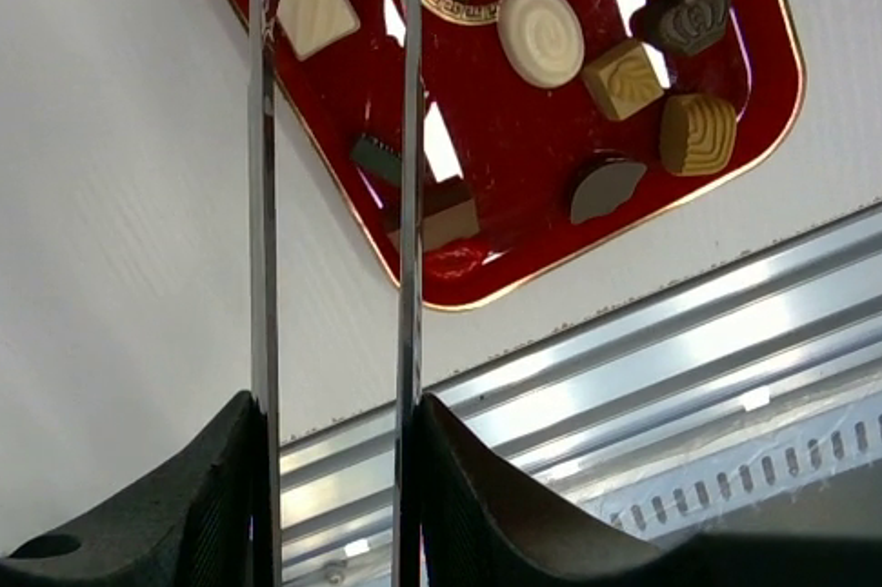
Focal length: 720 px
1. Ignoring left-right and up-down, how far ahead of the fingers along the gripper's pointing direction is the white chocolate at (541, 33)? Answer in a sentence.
Only counting the approach direction, the white chocolate at (541, 33) is forward of the fingertip plane by 0.159m.
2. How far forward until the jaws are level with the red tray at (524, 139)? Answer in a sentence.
Depth-wise, along the approach, the red tray lies in front of the fingers by 0.152m.
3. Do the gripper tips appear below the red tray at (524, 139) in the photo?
Yes.
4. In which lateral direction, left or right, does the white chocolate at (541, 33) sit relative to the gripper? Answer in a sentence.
Compared with the jaws, the white chocolate at (541, 33) is off to the right.
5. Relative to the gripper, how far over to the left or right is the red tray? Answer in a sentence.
In the left-right direction, the red tray is displaced from the claw by 0.072m right.
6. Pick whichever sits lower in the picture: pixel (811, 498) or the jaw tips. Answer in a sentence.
In the picture, pixel (811, 498) appears lower than the jaw tips.
